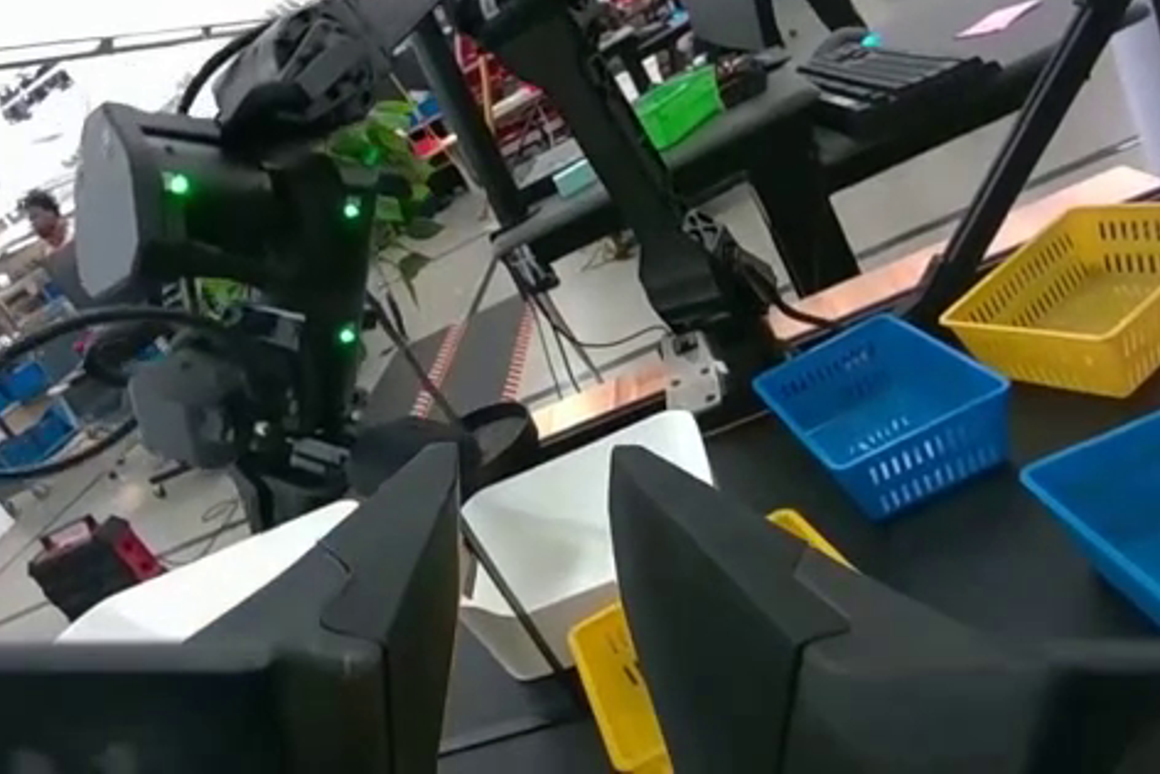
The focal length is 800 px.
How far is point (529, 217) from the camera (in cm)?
112.3
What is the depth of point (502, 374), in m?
3.057
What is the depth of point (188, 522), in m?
3.444
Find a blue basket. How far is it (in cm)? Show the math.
Pixel: (890, 404)
Edge pixels: (815, 451), (984, 366)
Apparent span = √((984 - 815)² + (451 - 366)²) = 189 px
Real span ≈ 12.8 cm
Depth = focal length × real span / apparent span = 800 × 12.8 / 189 = 54.2 cm
